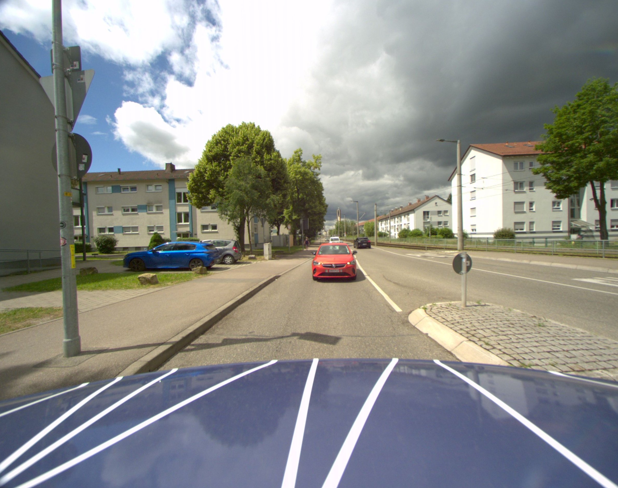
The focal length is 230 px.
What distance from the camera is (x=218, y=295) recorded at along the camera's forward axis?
23.1ft

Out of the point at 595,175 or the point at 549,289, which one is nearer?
the point at 549,289

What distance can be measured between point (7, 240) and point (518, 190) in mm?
46889

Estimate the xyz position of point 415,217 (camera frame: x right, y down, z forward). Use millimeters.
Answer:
(27707, -6965, 60433)

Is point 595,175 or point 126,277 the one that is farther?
point 595,175

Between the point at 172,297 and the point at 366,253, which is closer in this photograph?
the point at 172,297

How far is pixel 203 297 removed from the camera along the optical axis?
22.4ft

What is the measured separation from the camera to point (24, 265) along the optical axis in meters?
12.5

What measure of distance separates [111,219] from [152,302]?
109ft

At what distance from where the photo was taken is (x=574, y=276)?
8478mm

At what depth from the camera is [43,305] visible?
6.27m

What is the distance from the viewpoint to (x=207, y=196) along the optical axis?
22253 mm

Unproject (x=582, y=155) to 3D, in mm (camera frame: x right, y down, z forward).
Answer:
(22804, -7397, 18814)

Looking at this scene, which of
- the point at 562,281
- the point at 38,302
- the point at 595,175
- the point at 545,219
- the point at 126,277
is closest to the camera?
the point at 38,302

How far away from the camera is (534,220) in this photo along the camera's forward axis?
30.4 m

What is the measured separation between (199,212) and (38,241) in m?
17.6

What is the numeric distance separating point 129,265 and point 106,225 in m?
27.0

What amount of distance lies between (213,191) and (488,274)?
21.1 metres

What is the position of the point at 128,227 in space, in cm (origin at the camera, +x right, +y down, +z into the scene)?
(-2338, -212, 3123)

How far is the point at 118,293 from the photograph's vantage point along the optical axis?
7480 millimetres

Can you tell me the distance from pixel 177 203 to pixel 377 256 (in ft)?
85.4

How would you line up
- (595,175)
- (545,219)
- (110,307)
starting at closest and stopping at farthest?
(110,307), (595,175), (545,219)

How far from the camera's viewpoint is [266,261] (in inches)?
673
